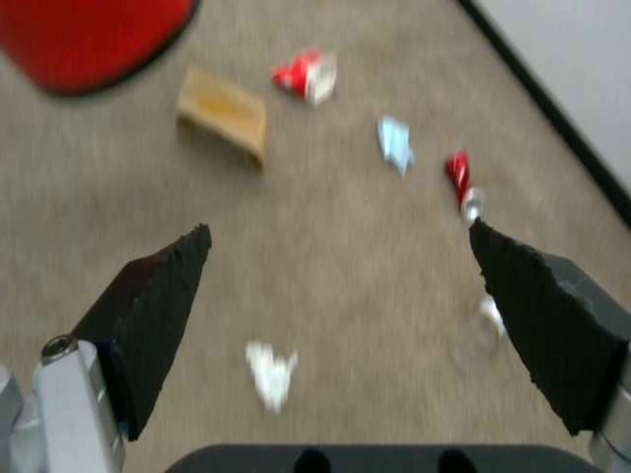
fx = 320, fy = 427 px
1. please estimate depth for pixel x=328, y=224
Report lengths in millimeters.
Approximately 604 millimeters.
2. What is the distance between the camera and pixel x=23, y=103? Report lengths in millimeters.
Roughly 514 millimeters.
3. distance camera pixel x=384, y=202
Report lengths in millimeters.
672 millimeters or so.
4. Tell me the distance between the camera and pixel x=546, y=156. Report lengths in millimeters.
About 1014 millimeters.
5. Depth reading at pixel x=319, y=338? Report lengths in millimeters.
520 millimeters, roughly.
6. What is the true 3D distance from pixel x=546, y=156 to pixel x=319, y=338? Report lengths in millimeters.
Somewhere around 934 millimeters.
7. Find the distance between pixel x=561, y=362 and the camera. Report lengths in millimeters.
It's roughly 85 millimeters from the lens.
